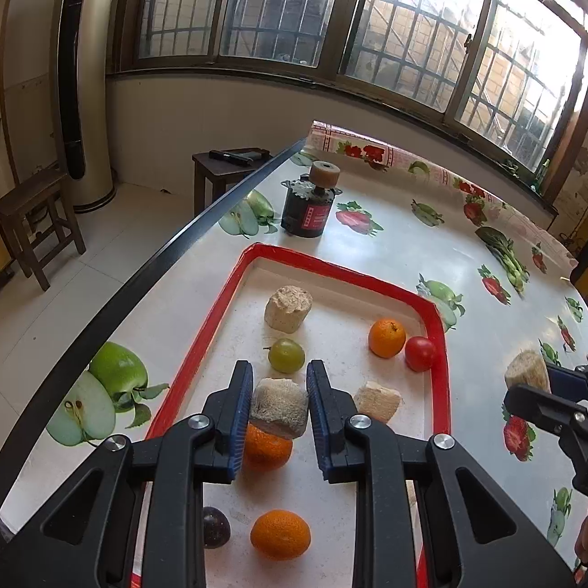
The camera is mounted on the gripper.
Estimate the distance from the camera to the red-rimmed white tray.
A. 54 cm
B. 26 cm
B.
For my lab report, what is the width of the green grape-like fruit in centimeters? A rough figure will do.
3 cm
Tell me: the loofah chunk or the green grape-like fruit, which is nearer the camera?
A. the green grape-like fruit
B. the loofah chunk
B.
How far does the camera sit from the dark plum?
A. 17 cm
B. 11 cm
B.
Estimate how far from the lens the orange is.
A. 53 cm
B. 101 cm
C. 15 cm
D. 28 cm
C.
